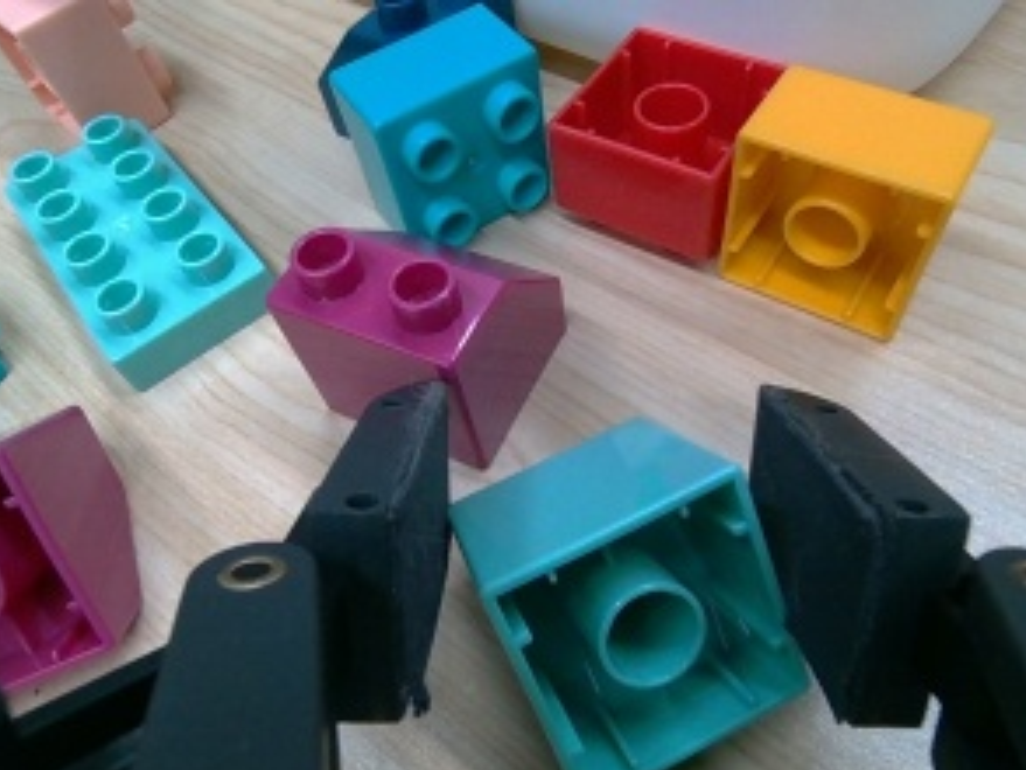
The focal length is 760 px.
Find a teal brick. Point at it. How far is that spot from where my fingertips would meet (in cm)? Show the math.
Where the fingertips would meet: pixel (596, 477), depth ≈ 11.2 cm
Teal brick: pixel (159, 271), depth ≈ 14.2 cm
Ahead = object depth − fingertip depth = 14.2 − 11.2 = 3.0 cm
Right of the fingertips ≈ -7.9 cm
Down from the fingertips ≈ -3.6 cm
Total distance = √(ahead² + right² + down²) = √(3.0² + (-7.9)² + (-3.6)²) = 9.2 cm
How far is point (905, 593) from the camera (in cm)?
7.0
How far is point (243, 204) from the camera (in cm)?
16.3
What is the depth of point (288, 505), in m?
0.124
